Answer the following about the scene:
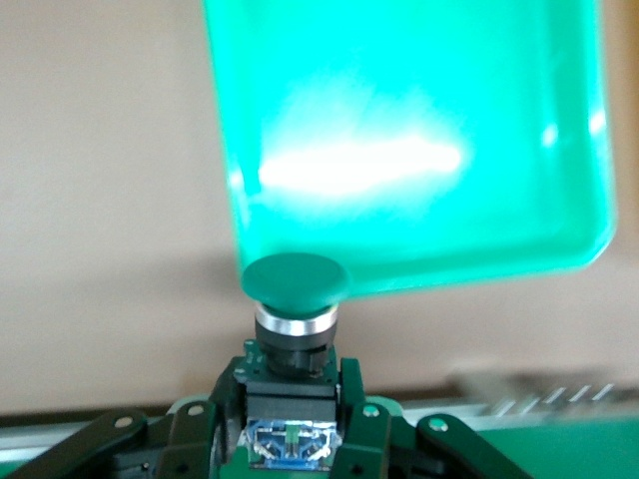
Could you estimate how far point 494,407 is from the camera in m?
0.24

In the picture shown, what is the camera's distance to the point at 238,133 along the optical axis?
26.2cm

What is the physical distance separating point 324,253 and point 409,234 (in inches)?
2.51

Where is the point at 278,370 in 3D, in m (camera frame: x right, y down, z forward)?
(-0.015, 0.045, 0.133)

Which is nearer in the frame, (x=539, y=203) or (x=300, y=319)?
(x=300, y=319)

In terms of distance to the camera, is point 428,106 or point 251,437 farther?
point 428,106

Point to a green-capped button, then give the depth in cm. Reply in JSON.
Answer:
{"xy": [295, 278], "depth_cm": 13.9}

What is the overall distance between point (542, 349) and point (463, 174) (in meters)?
0.15

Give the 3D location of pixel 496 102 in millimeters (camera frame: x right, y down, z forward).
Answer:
(126, -100, 277)

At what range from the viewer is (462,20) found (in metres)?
0.27

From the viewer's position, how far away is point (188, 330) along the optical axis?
28.8 centimetres

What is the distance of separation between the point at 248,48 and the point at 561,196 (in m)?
0.25

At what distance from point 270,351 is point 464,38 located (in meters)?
0.26

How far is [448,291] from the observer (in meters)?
0.29

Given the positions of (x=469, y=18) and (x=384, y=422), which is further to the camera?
(x=469, y=18)

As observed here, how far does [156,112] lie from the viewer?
276 mm

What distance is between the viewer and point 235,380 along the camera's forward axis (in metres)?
0.14

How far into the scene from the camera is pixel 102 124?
27.7cm
